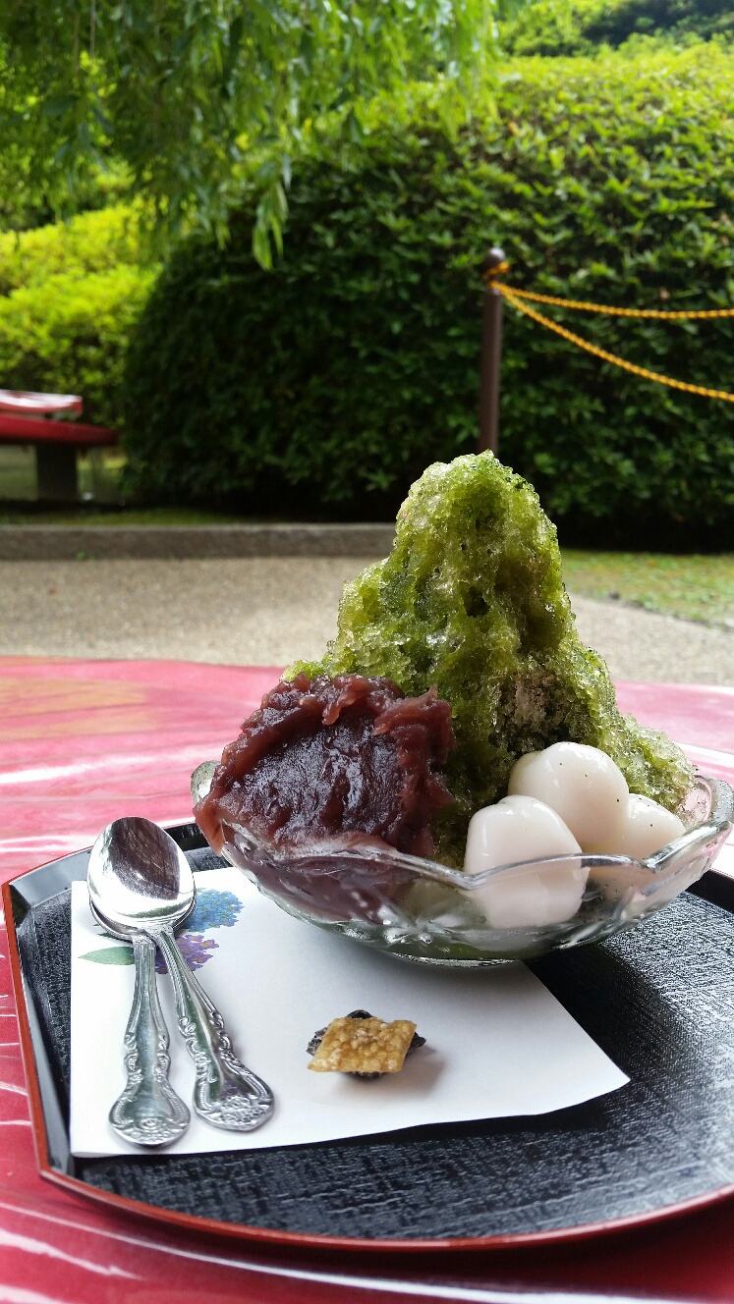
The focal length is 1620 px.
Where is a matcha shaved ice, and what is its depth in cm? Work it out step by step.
Location: (490, 640)
Edge pixels: (404, 504), (670, 809)
Apparent size = √((670 - 404)² + (809 - 504)²) = 405 px
Physical size ≈ 12.3 cm
Depth = focal length × physical size / apparent size = 1620 × 12.3 / 405 = 49.2 cm
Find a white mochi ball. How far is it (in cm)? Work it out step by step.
Location: (524, 885)
Edge pixels: (499, 802), (547, 923)
Apparent size = √((547 - 499)² + (923 - 802)²) = 130 px
Physical size ≈ 3.4 cm
Depth = focal length × physical size / apparent size = 1620 × 3.4 / 130 = 42.4 cm
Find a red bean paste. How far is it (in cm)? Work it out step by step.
Location: (336, 768)
Edge pixels: (197, 805), (453, 744)
Apparent size = √((453 - 197)² + (805 - 744)²) = 263 px
Physical size ≈ 7.2 cm
Depth = focal length × physical size / apparent size = 1620 × 7.2 / 263 = 44.3 cm
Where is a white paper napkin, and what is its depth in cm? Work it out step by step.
Location: (302, 998)
Edge pixels: (75, 1002), (627, 1080)
Apparent size = √((627 - 75)² + (1080 - 1002)²) = 557 px
Physical size ≈ 14.7 cm
Depth = focal length × physical size / apparent size = 1620 × 14.7 / 557 = 42.8 cm
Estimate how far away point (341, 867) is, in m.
0.41
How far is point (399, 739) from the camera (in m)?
0.43
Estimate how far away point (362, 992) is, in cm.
44.4
